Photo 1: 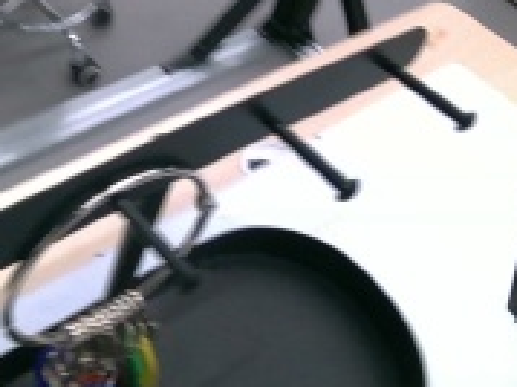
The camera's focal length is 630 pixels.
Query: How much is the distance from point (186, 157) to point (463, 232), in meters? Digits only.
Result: 0.344
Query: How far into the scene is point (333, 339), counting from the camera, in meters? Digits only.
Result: 0.389
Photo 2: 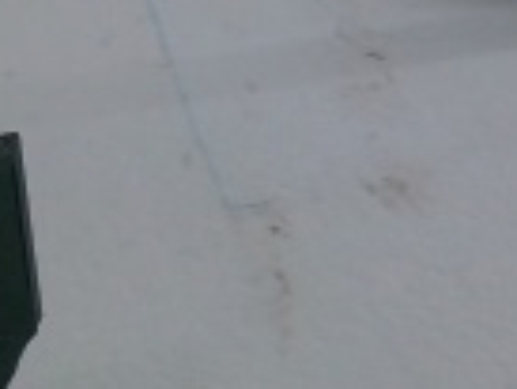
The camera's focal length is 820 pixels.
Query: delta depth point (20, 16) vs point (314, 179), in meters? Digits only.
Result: 0.042
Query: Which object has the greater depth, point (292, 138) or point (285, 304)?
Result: point (292, 138)
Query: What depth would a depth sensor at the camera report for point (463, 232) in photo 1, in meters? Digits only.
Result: 0.493
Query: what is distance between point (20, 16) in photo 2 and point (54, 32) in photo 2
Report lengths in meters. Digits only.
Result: 0.013
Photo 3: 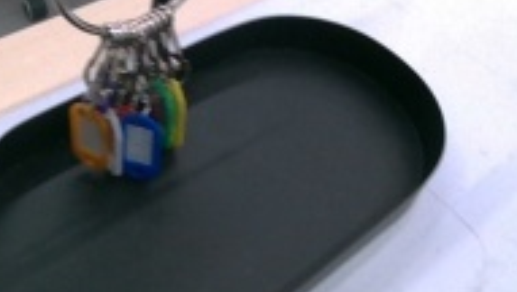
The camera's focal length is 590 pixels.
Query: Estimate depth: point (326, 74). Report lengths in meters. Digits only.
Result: 0.409
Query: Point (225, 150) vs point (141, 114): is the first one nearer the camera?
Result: no
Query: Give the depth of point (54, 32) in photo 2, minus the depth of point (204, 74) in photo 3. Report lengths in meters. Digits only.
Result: -0.128
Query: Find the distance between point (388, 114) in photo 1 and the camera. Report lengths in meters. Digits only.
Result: 0.556
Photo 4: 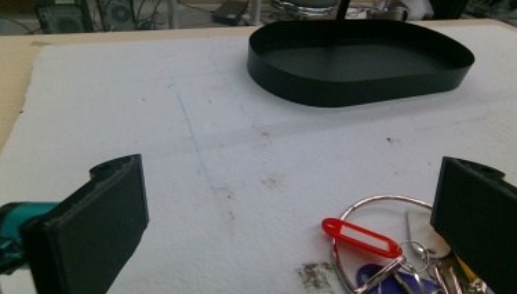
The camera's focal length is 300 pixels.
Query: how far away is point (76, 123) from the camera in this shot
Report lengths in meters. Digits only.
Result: 0.247
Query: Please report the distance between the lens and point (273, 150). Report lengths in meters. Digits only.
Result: 0.246
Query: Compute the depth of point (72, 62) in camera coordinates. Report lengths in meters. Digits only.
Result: 0.316
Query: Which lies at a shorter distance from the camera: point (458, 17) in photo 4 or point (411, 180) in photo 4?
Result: point (411, 180) in photo 4
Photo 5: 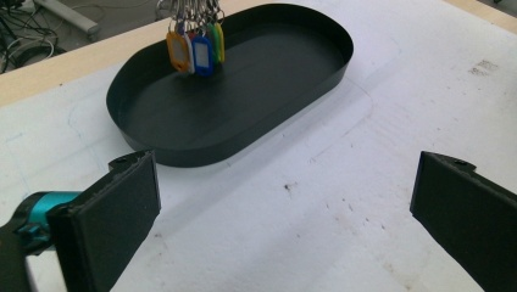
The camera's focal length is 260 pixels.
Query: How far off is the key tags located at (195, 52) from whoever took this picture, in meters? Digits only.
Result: 0.280
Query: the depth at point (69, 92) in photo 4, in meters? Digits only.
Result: 0.280
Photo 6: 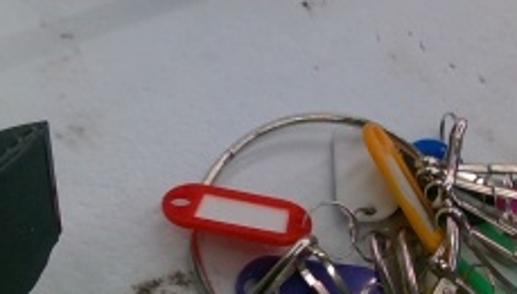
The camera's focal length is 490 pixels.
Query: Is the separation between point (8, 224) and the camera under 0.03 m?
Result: no
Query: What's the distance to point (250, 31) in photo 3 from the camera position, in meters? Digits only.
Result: 0.386
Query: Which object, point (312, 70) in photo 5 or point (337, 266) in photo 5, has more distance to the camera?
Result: point (312, 70) in photo 5
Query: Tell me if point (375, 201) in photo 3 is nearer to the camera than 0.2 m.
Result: no
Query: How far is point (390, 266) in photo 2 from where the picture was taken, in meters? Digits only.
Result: 0.195
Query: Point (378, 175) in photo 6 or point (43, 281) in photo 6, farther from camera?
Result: point (378, 175) in photo 6
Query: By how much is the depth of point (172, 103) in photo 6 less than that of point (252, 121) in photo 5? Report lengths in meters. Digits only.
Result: 0.080
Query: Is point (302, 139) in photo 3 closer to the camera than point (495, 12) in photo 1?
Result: yes
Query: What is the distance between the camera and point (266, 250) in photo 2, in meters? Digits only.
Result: 0.197
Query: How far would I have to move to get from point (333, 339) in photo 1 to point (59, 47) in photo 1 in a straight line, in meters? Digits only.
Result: 1.223
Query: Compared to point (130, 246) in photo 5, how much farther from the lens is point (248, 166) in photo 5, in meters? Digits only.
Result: 0.175
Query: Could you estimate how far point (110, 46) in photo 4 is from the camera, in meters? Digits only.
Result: 0.352
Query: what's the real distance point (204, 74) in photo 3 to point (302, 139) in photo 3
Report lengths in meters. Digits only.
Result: 0.075
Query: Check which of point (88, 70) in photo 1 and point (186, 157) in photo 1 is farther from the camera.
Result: point (88, 70) in photo 1
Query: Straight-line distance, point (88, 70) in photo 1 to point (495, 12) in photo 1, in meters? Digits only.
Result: 1.369
